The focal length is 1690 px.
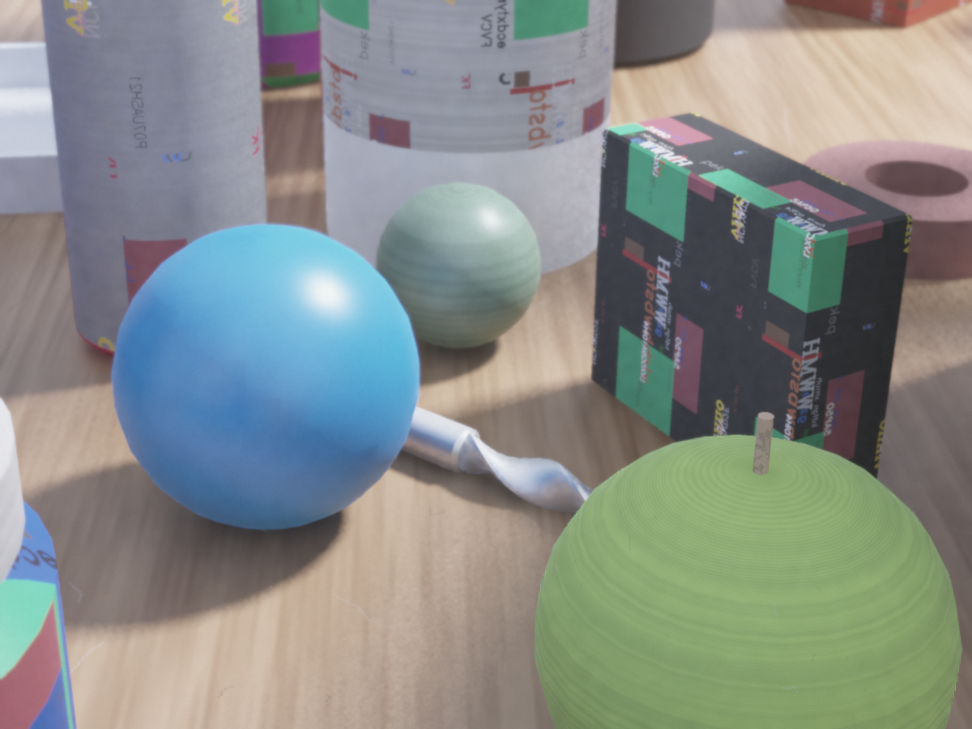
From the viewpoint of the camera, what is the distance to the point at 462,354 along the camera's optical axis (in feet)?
1.500

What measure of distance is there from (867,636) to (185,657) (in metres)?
0.143

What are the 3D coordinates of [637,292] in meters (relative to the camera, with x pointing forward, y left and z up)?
(0.415, -0.037, 0.018)

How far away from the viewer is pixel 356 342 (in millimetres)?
347

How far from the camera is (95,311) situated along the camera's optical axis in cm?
44.3

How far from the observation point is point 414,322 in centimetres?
44.4

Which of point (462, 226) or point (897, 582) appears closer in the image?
point (897, 582)

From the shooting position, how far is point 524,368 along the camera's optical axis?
0.450m

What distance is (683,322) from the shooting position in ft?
1.314

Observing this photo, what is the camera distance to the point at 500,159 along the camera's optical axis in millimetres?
483

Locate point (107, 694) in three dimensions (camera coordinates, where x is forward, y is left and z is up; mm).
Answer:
(325, 73, -63)

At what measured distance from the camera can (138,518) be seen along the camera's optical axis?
38.1 centimetres

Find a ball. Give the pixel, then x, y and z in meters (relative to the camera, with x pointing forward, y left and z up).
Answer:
[266,377], at (0.339, 0.044, -0.003)

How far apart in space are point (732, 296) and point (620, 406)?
6.1 cm

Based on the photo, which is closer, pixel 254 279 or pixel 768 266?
pixel 254 279

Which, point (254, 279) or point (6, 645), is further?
point (254, 279)

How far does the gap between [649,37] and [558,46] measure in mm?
218

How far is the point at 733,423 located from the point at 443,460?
0.068 metres
